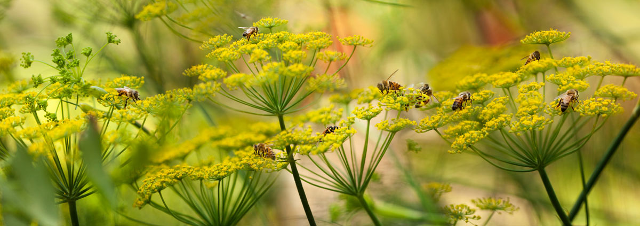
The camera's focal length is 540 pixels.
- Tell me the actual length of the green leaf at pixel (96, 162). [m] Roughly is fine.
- 0.04 m
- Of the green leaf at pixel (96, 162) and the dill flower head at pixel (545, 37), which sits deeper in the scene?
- the dill flower head
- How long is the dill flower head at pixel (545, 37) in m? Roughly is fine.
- 0.03 m
